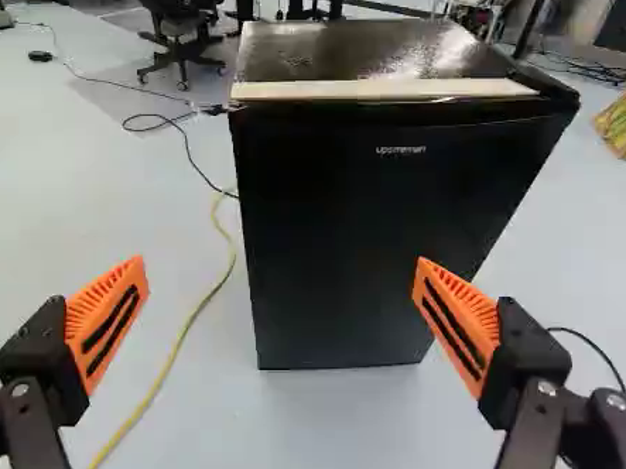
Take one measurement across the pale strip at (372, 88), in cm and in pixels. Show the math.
True size ≈ 41.5 cm
Edges: (232, 88), (529, 88)
Apparent size = 529 - 232 = 297 px
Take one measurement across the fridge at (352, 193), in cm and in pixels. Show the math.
True size ≈ 45.4 cm
Edges: (239, 196), (529, 189)
Apparent size = sqrt((529 - 239)^2 + (196 - 189)^2) = 290 px
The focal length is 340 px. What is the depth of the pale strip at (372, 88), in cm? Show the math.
Depth = focal length * true size / apparent size = 340 * 41.5 / 297 = 47.5 cm
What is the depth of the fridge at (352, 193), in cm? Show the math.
Depth = focal length * true size / apparent size = 340 * 45.4 / 290 = 53.2 cm
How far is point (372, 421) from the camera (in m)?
0.84
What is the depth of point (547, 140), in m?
0.47
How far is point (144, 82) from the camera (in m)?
2.48
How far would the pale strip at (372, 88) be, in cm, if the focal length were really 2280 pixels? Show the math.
Depth = focal length * true size / apparent size = 2280 * 41.5 / 297 = 318.6 cm
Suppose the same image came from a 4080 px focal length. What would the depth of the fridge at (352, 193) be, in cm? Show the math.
Depth = focal length * true size / apparent size = 4080 * 45.4 / 290 = 638.7 cm
